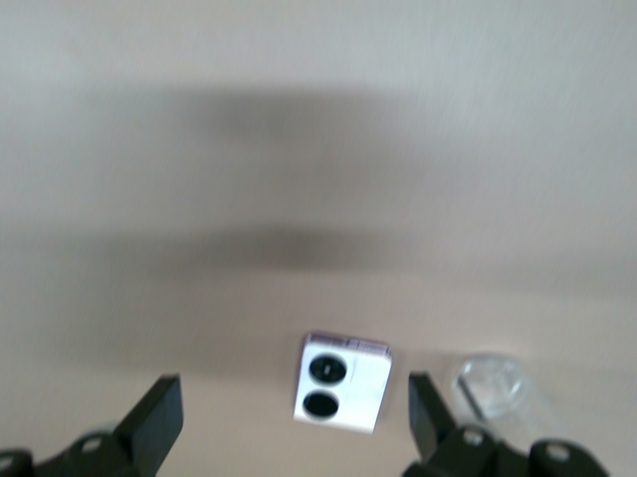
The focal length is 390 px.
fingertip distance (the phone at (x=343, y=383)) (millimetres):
182
